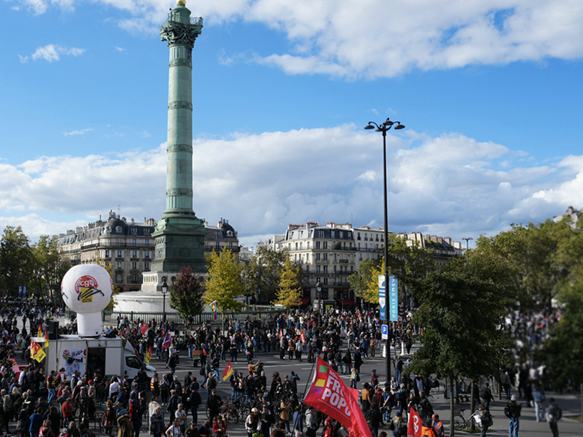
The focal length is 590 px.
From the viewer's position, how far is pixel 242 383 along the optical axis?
19417mm

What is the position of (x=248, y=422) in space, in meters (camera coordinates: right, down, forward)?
(-1.01, 4.74, 13.74)

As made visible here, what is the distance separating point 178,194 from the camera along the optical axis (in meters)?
59.9

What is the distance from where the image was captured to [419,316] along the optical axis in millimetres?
14838

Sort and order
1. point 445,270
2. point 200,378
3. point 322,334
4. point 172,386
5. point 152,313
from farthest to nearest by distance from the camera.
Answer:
point 152,313 > point 322,334 > point 200,378 > point 172,386 > point 445,270

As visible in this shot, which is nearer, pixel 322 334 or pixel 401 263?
pixel 322 334

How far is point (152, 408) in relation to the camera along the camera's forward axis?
49.4ft

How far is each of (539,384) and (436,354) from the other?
40.0 ft

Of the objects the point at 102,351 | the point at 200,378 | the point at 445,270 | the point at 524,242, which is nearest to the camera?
the point at 524,242

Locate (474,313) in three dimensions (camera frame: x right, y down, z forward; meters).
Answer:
(3.75, 1.96, 12.61)

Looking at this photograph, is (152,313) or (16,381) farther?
(152,313)

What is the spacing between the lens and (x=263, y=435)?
12.9 m

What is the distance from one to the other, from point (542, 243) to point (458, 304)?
9583 mm

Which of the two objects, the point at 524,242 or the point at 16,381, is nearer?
the point at 524,242

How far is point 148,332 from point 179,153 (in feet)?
103

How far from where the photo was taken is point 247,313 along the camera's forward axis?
48.5 metres

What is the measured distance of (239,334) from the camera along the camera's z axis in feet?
110

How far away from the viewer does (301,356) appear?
3268 cm

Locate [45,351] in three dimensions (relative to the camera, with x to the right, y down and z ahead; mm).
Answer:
(-8791, 4755, 20381)

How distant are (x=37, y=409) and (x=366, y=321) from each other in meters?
32.0

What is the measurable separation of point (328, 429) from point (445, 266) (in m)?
5.00

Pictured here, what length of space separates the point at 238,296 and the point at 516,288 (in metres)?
47.9

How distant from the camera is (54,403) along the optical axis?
18851 mm
